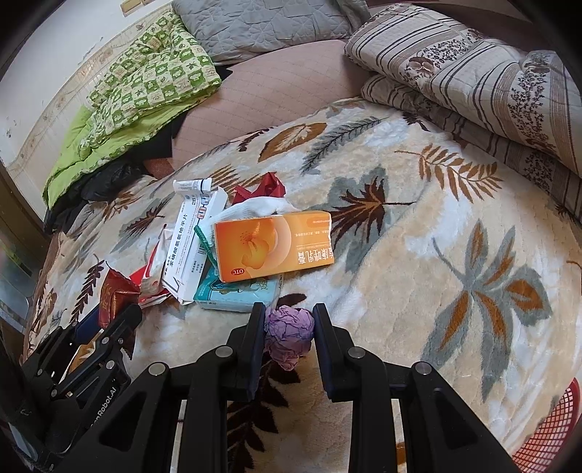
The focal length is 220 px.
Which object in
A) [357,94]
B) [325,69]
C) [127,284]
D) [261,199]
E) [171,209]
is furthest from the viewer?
[357,94]

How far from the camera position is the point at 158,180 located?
0.534 meters

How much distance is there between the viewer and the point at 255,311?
0.357 ft

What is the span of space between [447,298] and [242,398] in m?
0.163

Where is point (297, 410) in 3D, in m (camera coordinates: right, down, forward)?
(0.007, 0.108, 0.124)

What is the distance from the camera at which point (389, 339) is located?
5.50 inches

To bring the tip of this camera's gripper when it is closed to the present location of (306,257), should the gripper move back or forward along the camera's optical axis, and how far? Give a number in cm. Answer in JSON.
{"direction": "forward", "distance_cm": 5.6}

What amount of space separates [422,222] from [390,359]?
0.138m

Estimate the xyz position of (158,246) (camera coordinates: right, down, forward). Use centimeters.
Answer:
(-14.3, -0.6, 21.8)

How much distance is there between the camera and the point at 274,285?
18.0 cm

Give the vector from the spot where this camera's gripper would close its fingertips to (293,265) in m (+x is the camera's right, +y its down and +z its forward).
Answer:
(0.004, -0.026, 0.051)

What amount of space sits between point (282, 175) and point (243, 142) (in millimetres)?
220

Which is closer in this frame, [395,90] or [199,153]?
[395,90]

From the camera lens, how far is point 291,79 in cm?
44.8

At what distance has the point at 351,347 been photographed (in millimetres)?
79

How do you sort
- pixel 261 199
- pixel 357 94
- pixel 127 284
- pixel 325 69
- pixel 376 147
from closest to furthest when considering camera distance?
1. pixel 127 284
2. pixel 261 199
3. pixel 376 147
4. pixel 325 69
5. pixel 357 94

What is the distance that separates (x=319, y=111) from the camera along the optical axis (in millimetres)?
469

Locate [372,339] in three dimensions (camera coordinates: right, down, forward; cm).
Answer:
(6.1, 6.3, 14.3)

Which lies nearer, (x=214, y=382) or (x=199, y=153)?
(x=214, y=382)

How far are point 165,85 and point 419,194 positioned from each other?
59.4cm

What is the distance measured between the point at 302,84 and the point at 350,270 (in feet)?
1.701

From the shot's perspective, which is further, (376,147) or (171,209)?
(171,209)

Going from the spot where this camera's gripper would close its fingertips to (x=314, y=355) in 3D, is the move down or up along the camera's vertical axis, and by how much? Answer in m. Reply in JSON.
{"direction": "down", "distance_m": 0.038}

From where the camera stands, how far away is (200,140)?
0.496m

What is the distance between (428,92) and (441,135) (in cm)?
8.9

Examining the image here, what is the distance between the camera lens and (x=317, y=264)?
18.8cm

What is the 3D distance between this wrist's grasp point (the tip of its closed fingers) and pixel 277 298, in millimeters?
55
